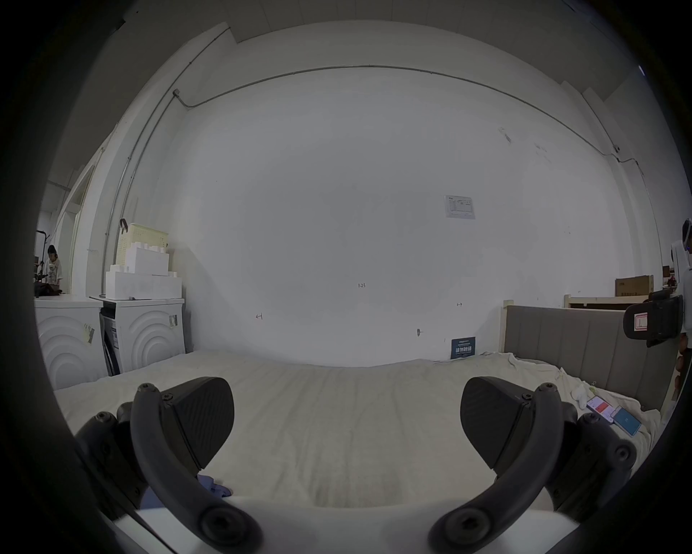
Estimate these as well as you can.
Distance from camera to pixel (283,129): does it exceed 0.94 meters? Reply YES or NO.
YES

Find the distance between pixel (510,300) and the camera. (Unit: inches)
40.8 inches

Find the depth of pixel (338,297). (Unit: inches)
46.5 inches

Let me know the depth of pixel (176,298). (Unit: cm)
110.4 centimeters

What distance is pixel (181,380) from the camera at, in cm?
62.8 centimeters

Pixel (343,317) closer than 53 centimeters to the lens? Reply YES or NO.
NO

